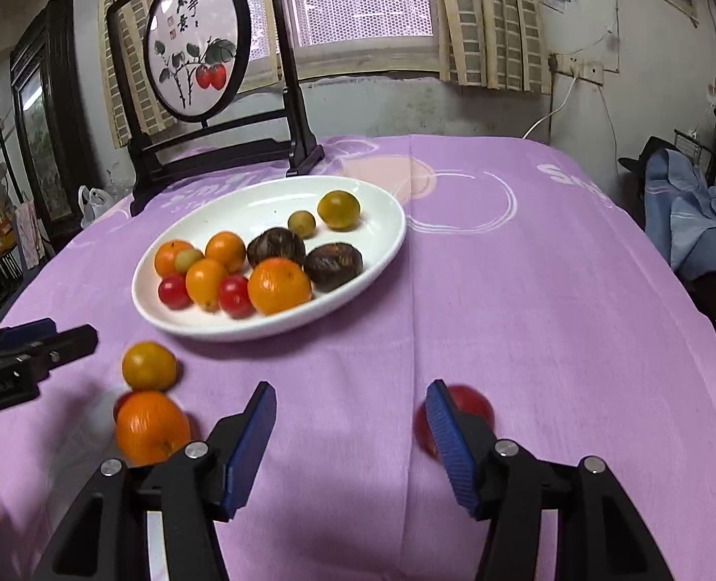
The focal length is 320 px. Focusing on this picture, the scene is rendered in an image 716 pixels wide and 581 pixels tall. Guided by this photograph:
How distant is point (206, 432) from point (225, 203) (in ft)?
0.923

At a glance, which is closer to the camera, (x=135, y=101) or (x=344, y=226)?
(x=344, y=226)

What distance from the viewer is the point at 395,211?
27.6 centimetres

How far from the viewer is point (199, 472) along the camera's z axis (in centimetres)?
6.4

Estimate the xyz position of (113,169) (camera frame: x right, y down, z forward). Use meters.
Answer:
(-1.238, -0.641, 1.179)

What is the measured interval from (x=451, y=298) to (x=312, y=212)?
0.191 m

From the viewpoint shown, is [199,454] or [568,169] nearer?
[199,454]

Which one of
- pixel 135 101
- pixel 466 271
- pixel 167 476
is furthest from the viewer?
pixel 135 101

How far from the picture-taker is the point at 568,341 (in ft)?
0.567

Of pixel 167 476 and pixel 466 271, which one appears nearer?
pixel 167 476

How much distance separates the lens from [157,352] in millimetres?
179

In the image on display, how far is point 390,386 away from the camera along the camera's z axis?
0.175 metres

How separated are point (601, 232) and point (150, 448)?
413mm

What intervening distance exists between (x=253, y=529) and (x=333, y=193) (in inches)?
10.89

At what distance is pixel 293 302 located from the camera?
0.656ft

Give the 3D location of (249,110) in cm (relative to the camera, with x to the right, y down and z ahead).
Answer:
(-39.2, -66.9, 98.6)

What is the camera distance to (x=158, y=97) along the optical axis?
0.436m

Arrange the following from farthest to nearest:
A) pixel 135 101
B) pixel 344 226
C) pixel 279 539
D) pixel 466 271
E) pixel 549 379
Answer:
pixel 135 101 → pixel 344 226 → pixel 466 271 → pixel 549 379 → pixel 279 539

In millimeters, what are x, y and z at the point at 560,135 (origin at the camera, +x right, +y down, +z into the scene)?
(698, -547, 836)

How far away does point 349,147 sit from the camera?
1.691 feet

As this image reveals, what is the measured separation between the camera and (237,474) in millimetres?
69

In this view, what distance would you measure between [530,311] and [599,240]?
14.8 centimetres

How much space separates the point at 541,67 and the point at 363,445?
0.994 metres
